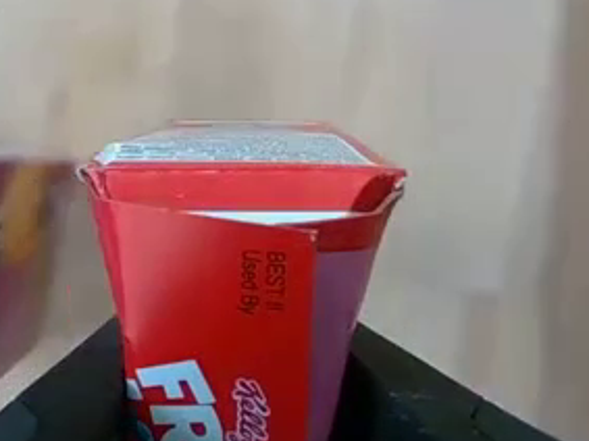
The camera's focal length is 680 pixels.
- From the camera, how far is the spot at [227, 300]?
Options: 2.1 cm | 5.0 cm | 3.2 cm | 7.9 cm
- 7.9 cm
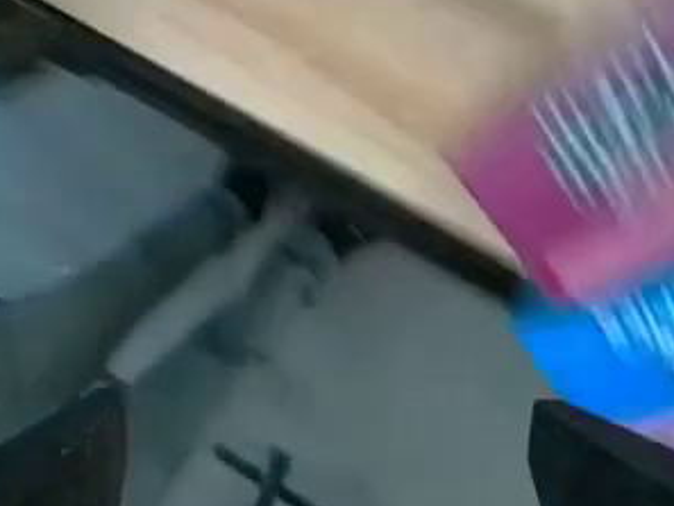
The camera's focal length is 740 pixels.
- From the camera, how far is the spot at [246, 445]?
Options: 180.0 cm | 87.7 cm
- 180.0 cm
